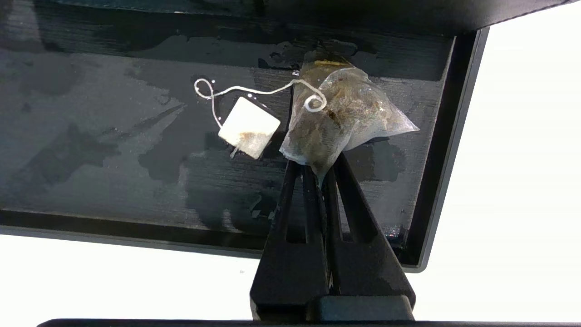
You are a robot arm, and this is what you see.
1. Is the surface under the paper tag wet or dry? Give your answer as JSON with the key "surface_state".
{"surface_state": "wet"}
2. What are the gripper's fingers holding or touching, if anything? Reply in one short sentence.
The black gripper's fingertips are at a wet, see-through tea bag.
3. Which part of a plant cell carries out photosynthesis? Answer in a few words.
The chloroplast
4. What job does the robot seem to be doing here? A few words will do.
Picking up or dropping off a used tea bag
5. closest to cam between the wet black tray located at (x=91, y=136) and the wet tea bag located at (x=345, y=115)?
the wet tea bag
